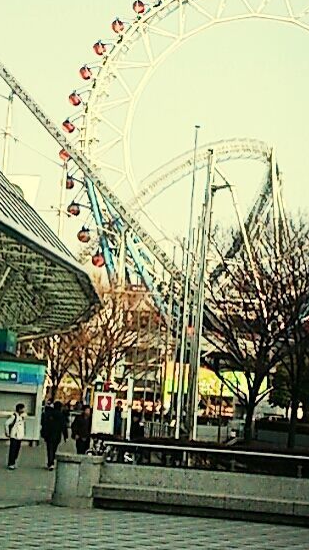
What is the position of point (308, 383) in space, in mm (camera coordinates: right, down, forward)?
(6937, 4851, 60980)

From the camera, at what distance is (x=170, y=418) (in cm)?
5531

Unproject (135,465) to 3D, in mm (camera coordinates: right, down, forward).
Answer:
(-306, 3041, 21757)

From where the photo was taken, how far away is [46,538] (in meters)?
15.9

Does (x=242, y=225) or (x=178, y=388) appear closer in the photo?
(x=178, y=388)

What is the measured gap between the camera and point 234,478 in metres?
21.2

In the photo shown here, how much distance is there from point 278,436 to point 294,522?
35.1 metres

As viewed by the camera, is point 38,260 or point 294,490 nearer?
point 294,490

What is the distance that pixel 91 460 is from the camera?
20.3 metres

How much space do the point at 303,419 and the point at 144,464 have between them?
176 ft

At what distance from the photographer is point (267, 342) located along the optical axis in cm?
4977

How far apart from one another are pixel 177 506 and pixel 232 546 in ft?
13.2

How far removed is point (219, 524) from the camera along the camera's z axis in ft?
64.5

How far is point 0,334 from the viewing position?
132ft

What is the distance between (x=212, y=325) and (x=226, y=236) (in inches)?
250

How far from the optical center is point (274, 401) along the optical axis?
7327cm

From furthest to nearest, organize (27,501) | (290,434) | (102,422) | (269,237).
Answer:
(269,237) > (290,434) > (102,422) > (27,501)

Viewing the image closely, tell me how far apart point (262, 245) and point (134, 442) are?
29993 mm

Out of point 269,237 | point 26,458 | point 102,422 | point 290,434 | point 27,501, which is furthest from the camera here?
point 269,237

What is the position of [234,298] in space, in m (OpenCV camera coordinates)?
(3.18, 0.91, 53.64)

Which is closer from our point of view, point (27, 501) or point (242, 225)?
point (27, 501)

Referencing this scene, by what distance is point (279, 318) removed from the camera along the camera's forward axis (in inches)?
1999

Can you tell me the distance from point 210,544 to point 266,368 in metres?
34.0
